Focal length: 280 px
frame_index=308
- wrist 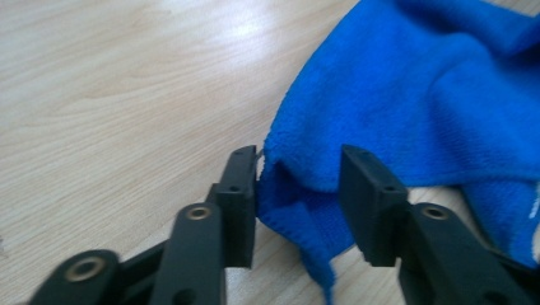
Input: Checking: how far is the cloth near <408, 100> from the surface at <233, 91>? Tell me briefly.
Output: 10.6cm
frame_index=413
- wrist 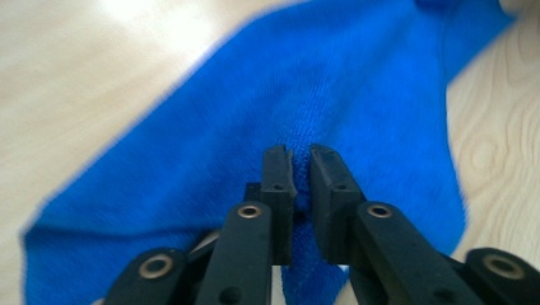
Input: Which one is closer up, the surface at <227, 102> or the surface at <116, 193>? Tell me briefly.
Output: The surface at <116, 193>.
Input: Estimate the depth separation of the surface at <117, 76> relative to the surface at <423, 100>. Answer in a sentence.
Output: The gap is 3.6cm.
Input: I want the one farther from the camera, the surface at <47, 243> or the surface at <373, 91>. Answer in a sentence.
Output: The surface at <373, 91> is more distant.
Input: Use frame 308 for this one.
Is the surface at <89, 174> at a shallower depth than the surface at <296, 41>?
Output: Yes.
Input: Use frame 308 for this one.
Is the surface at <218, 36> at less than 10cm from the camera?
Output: No.
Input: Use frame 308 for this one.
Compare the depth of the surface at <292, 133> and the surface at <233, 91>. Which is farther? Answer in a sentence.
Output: That would be the surface at <233, 91>.
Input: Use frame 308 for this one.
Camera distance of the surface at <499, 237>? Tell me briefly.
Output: Estimated at 10.7cm.
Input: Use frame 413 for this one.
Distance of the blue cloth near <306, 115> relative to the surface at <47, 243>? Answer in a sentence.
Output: It's about 12.5cm.
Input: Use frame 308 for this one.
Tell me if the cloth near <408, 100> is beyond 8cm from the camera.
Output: Yes.
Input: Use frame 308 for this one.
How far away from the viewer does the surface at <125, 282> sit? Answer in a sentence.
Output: The surface at <125, 282> sits about 6.0cm away.
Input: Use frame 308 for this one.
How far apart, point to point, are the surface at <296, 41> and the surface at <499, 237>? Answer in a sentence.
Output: My estimate is 16.7cm.
